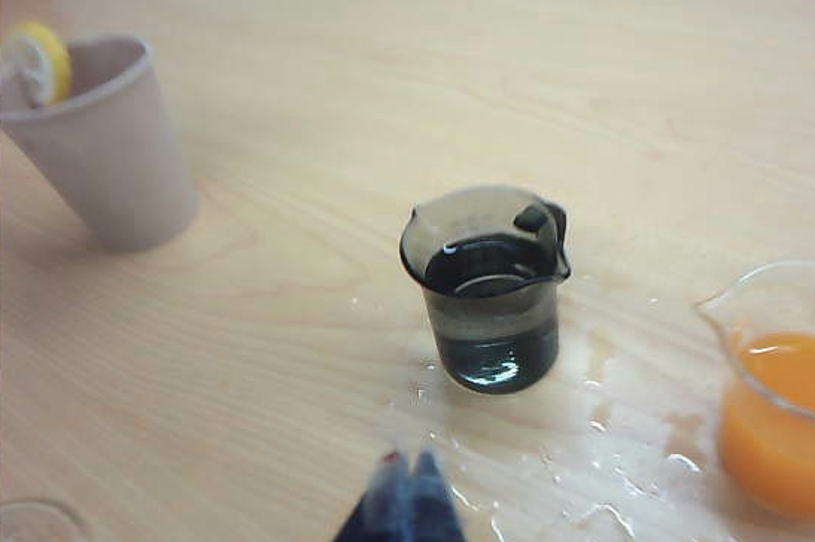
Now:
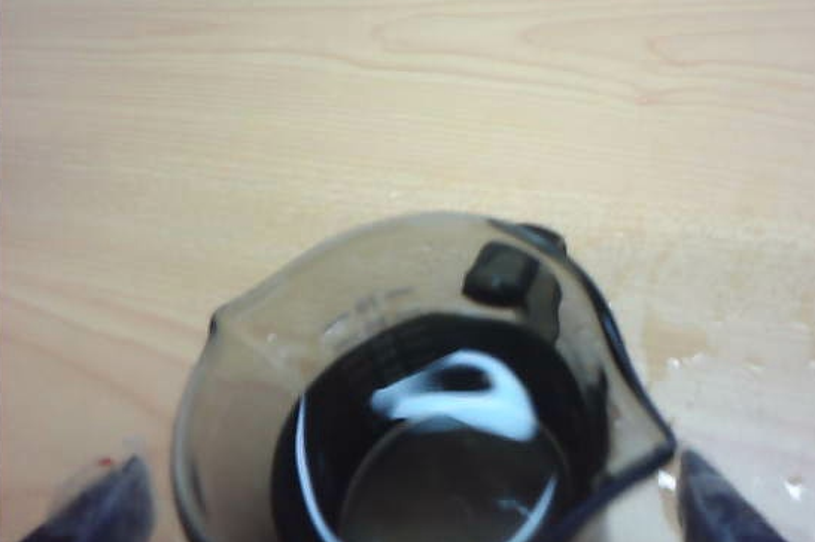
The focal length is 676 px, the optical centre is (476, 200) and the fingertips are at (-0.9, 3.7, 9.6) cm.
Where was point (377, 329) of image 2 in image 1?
[473, 231]
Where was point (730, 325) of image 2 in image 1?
[650, 278]
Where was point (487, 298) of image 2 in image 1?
[522, 227]
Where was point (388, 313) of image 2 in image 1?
[480, 224]
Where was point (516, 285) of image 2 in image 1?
[535, 223]
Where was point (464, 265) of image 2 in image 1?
[516, 212]
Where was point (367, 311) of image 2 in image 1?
[472, 222]
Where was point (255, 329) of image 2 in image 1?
[428, 218]
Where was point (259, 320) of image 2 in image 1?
[430, 215]
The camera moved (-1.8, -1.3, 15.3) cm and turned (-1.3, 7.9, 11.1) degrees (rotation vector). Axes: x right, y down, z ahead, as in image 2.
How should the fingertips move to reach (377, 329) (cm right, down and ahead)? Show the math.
Match in image 1: (473, 231)
Lens distortion: small
With the camera's turn undone = (473, 231) rotated by (1.3, -7.9, -11.1) degrees = (384, 225)
Shift in y = 225 - 329 = -104 px
Pixels from centre = 225 - 200 = 25 px
Depth = (focal length * move down - pixels from centre * move ahead) / shift = (676 * (-1.3) - 25 * 15.3) / (-104) = (-878.8 - 382.5) / (-104) = -1261.3 / (-104) = 12.1 cm
Right of the camera = (x - centre x) * depth / focal length = (377 - 476) * 12.1 / 676 = -1.8 cm
Down from the camera = (y - centre y) * depth / focal length = (329 - 200) * 12.1 / 676 = 2.3 cm
Offset = (right, down, depth) - fingertips = (-1.8, 2.3, 12.1) - (-0.9, 3.7, 9.6) = (-0.9, -1.4, 2.5) cm
Between the fingers? no
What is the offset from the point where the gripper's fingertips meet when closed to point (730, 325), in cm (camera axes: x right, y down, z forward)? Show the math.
Match in image 1: (650, 278)
Lens distortion: small
With the camera's turn undone = (650, 278) rotated by (1.3, -7.9, -11.1) degrees = (564, 236)
Shift in x = 564 - 730 = -166 px
Pixels from centre = 564 - 476 = 88 px
Depth = (focal length * move right - pixels from centre * move ahead) / shift = (676 * (-1.8) - 88 * 15.3) / (-166) = (-1216.8 - 1346.4) / (-166) = -2563.2 / (-166) = 15.4 cm
Right of the camera = (x - centre x) * depth / focal length = (730 - 476) * 15.4 / 676 = 5.8 cm
Down from the camera = (y - centre y) * depth / focal length = (325 - 200) * 15.4 / 676 = 2.8 cm
Offset = (right, down, depth) - fingertips = (5.8, 2.8, 15.4) - (-0.9, 3.7, 9.6) = (6.7, -0.9, 5.8) cm
Between the fingers? no
